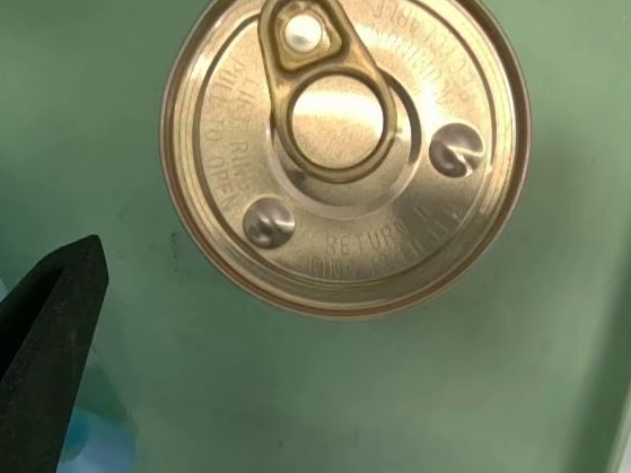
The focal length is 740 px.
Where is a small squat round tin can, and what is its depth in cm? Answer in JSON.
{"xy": [345, 103], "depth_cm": 13.2}
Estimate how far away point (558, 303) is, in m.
0.169
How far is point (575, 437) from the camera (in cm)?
17.2
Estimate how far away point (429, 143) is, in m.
0.133
